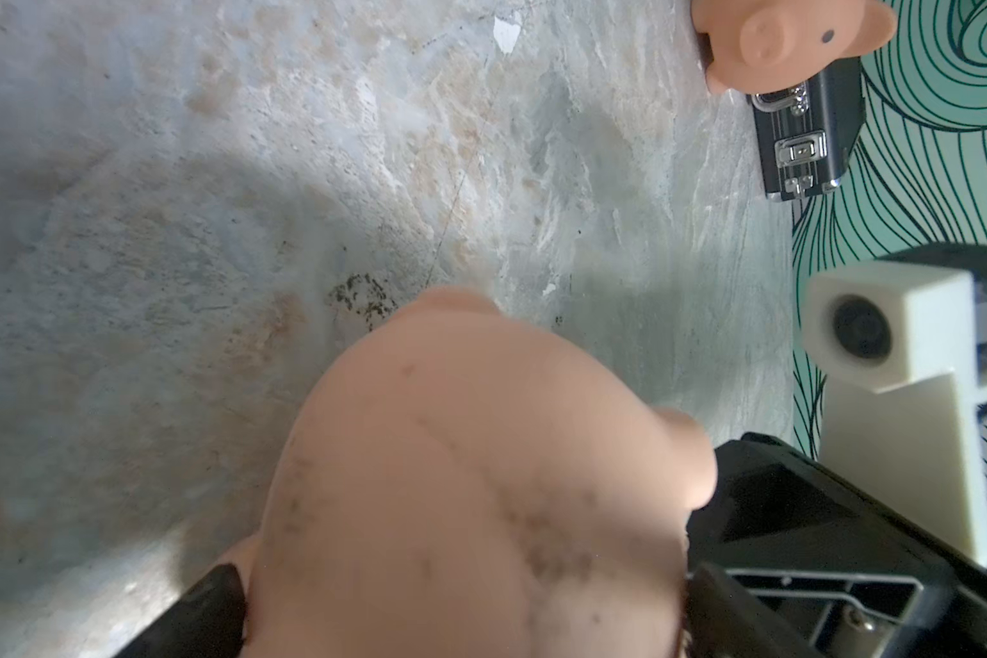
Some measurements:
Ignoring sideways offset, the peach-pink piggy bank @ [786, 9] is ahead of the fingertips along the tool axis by 29.2 cm.
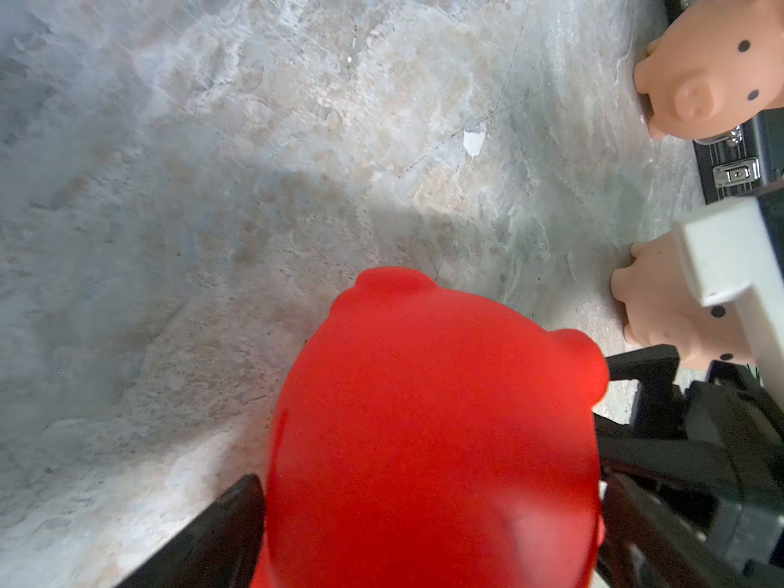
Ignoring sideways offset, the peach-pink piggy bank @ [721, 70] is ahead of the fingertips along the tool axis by 25.2 cm.
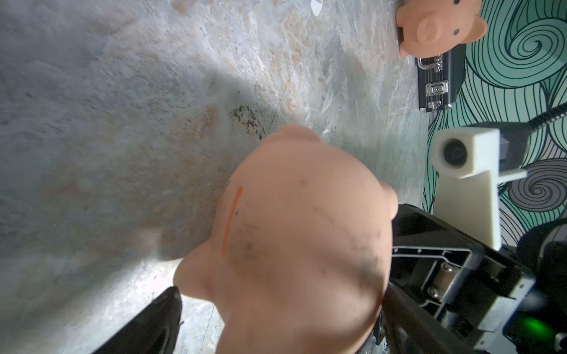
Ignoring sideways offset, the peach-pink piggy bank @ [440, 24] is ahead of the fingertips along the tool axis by 30.0 cm.
